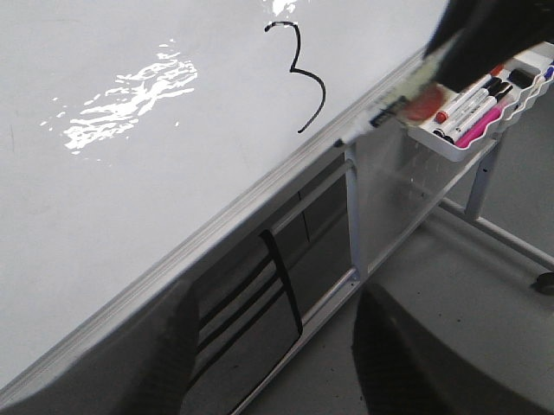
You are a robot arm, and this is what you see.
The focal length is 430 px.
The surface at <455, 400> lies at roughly 6.5 centimetres from the camera.
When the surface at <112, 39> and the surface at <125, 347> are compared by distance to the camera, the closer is the surface at <125, 347>.
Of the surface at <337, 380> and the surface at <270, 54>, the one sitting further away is the surface at <337, 380>.
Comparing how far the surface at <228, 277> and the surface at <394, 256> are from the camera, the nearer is the surface at <228, 277>.
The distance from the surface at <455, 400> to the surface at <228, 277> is 38.1 centimetres.
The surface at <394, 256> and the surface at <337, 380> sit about 37.8 centimetres from each other.
